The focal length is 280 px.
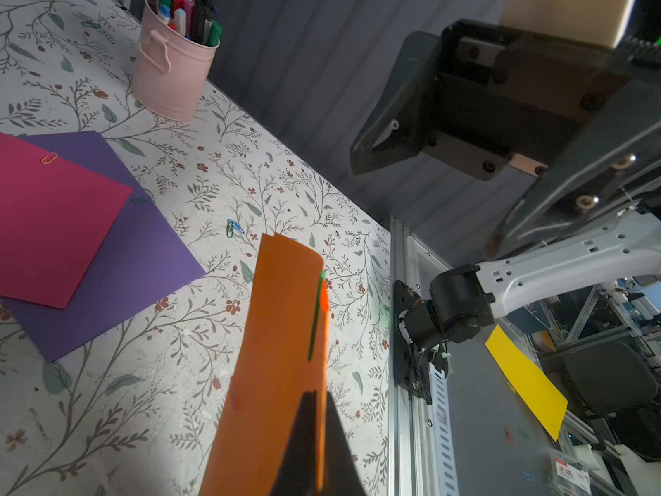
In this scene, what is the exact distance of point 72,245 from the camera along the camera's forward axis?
9.66 inches

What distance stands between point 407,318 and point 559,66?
400 millimetres

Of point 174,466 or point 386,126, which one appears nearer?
point 386,126

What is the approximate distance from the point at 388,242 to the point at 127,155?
0.501 metres

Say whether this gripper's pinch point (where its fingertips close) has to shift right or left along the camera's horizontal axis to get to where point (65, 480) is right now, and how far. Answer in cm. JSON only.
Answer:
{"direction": "left", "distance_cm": 17.3}

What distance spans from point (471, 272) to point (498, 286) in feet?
0.129

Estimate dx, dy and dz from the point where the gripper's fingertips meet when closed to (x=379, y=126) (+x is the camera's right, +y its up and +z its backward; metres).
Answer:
(0.031, 0.109, -0.050)

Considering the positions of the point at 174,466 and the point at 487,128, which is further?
the point at 174,466

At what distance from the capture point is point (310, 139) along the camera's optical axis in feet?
2.107

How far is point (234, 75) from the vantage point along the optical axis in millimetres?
585

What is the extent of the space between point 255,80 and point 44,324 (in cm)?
54.8

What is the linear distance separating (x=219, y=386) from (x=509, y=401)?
0.608 meters

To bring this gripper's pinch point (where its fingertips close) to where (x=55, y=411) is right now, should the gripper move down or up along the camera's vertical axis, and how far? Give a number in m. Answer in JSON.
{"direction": "down", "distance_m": 0.060}

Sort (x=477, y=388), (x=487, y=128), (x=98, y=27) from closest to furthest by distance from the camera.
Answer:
1. (x=487, y=128)
2. (x=98, y=27)
3. (x=477, y=388)

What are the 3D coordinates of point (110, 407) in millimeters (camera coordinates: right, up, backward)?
(-173, -117, -208)

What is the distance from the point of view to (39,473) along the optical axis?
0.559ft

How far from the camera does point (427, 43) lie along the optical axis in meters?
0.153

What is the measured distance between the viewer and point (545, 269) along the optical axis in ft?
1.268

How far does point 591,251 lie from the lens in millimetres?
371

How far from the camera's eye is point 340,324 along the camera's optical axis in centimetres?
41.4

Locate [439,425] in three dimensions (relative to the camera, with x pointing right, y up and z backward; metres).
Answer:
(0.163, -0.251, -0.431)

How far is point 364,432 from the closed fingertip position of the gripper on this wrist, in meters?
0.299

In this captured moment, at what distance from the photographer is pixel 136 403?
219mm

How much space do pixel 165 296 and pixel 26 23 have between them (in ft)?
1.295

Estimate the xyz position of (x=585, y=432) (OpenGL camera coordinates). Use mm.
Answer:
(609, -413, -704)

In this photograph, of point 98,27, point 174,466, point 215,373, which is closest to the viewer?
point 174,466
